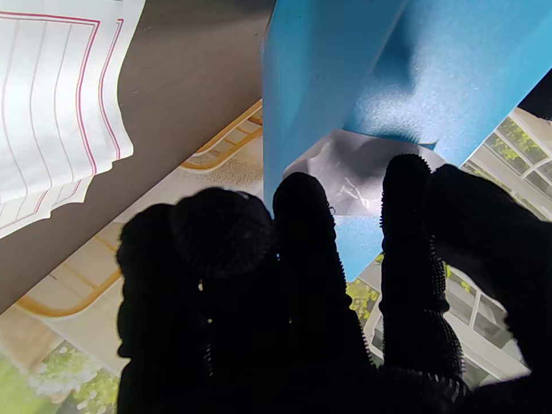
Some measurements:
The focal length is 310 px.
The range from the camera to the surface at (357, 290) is 535 millimeters.
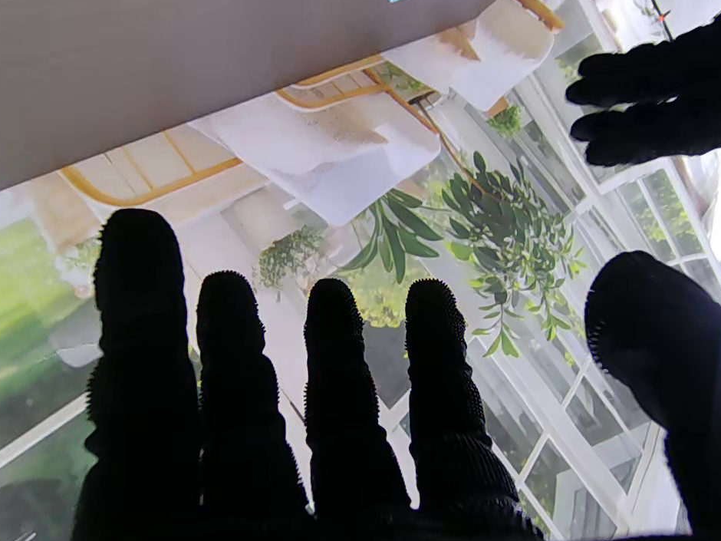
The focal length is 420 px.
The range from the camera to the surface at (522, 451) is 570 millimeters.
